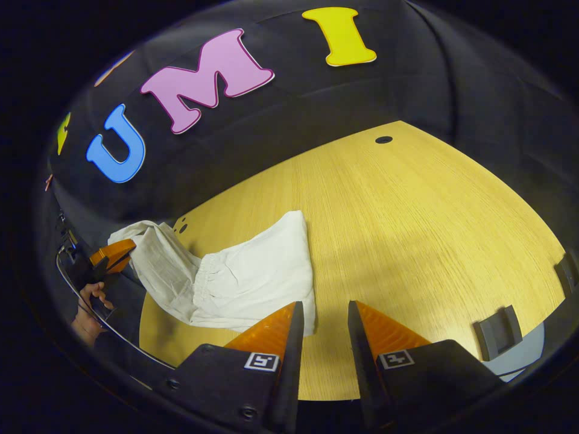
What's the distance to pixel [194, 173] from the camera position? 680mm.
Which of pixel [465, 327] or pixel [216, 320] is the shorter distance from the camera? Pixel [465, 327].
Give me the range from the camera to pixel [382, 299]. 199mm.
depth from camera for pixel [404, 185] 316mm.
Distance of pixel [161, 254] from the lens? 362mm.
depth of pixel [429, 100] 409mm.
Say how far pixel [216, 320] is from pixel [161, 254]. 208mm.
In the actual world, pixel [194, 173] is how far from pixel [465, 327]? 869mm.
